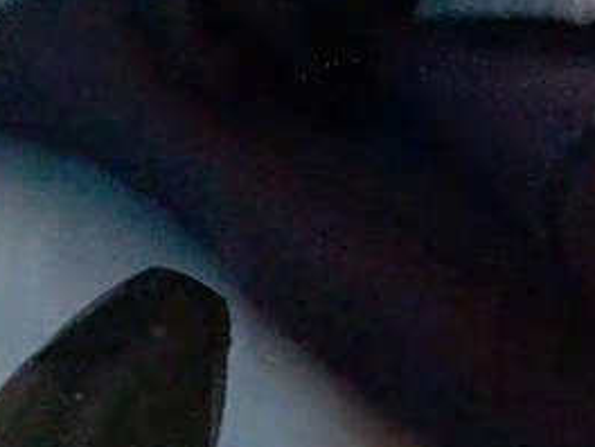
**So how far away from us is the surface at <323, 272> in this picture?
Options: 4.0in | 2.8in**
4.0in

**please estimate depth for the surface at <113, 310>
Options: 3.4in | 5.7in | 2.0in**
3.4in

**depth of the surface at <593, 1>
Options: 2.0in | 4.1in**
4.1in

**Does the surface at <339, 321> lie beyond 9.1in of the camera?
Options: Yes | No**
No

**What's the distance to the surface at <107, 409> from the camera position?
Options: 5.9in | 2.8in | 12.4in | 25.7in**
2.8in

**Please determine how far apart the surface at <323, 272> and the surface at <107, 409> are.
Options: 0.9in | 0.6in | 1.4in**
1.4in

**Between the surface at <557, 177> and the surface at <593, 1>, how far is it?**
0.9in

